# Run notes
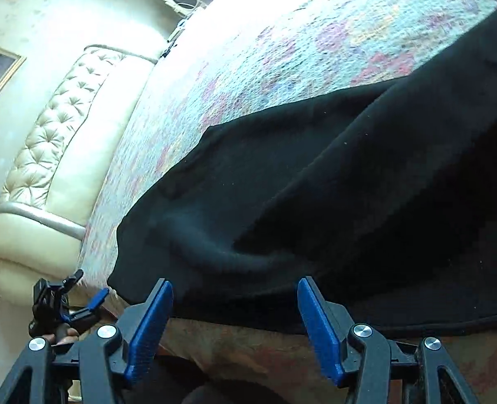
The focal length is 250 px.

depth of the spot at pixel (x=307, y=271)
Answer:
About 16.5 centimeters.
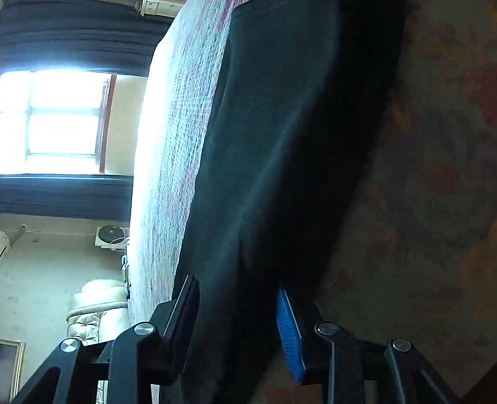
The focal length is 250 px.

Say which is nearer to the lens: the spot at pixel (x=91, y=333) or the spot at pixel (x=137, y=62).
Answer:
The spot at pixel (x=91, y=333).
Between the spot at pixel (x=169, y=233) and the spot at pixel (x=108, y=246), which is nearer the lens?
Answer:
The spot at pixel (x=169, y=233).
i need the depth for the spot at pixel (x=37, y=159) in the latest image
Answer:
About 229.0 centimeters.
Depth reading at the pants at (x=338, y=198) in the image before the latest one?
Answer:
About 15.6 centimeters.
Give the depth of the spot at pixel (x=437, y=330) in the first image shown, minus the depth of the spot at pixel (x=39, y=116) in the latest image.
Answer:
-202.5 centimeters.
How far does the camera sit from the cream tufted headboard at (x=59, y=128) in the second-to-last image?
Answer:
About 110.7 centimeters.
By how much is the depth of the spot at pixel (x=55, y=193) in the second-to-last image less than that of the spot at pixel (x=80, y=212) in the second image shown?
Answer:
157.0 centimeters.
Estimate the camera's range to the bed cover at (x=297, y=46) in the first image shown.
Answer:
About 28.8 centimeters.
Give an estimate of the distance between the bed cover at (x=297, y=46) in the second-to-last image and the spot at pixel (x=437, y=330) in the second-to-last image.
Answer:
About 33.3 centimeters.
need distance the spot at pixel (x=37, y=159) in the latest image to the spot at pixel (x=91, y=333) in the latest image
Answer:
About 221.0 centimeters.
